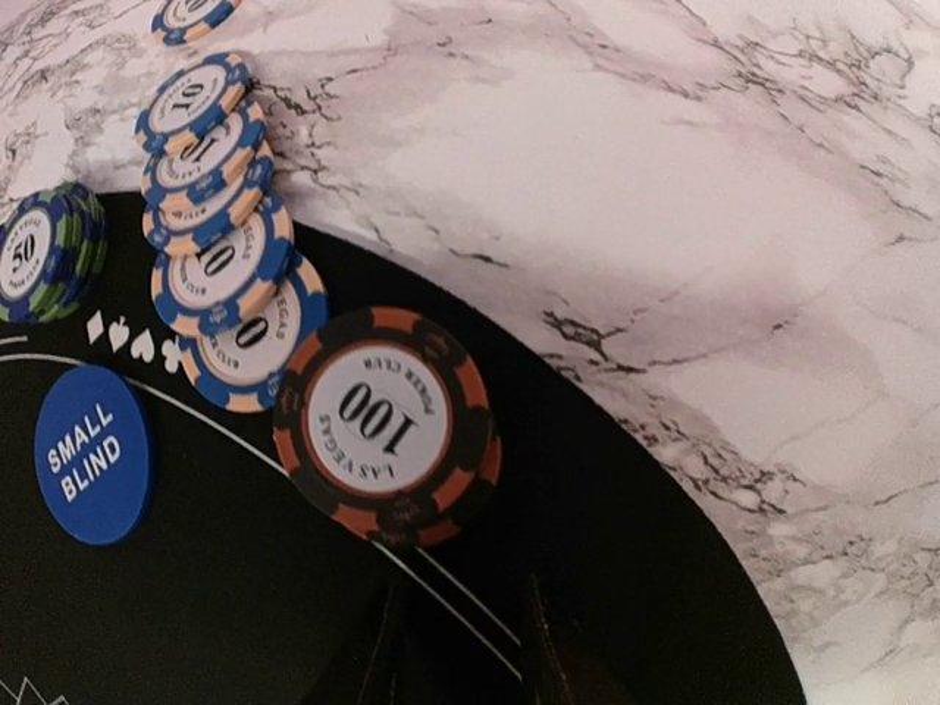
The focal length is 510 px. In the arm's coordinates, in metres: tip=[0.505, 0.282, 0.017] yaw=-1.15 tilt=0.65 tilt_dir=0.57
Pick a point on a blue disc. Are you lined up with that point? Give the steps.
Blue disc: at (93, 447)
Spot straight below the gripper: (464, 601)
Error right in the image ≈ -0.097 m
Error up in the image ≈ 0.029 m
Image right, in the arm's axes = (cos(yaw), sin(yaw)) = (cos(-1.15), sin(-1.15)) = (0.408, -0.913)
Image up, in the arm's axes = (-sin(yaw), cos(yaw)) = (0.913, 0.408)
Move = error right × image right + error up × image up = -0.097 × (0.408, -0.913) + 0.029 × (0.913, 0.408) = (-0.013, 0.100) m
Target = tip + move = (0.505, 0.282) + (-0.013, 0.100) = (0.492, 0.382) m
Distance to move = √((-0.013)² + 0.100²) = 0.101 m
Lined up (within 0.02 m)? 0.101 ≥ 0.02, so no
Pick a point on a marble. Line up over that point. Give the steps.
Marble: at (683, 191)
Spot straight below the gripper: (464, 601)
Error right in the image ≈ 0.053 m
Error up in the image ≈ 0.090 m
Image right, in the arm's axes = (cos(yaw), sin(yaw)) = (cos(-1.15), sin(-1.15)) = (0.408, -0.913)
Image up, in the arm's axes = (-sin(yaw), cos(yaw)) = (0.913, 0.408)
Move = error right × image right + error up × image up = 0.053 × (0.408, -0.913) + 0.090 × (0.913, 0.408) = (0.104, -0.012) m
Target = tip + move = (0.505, 0.282) + (0.104, -0.012) = (0.609, 0.270) m
Distance to move = √(0.104² + (-0.012)²) = 0.105 m
Lined up already (within 0.02 m)? 0.105 ≥ 0.02, so no
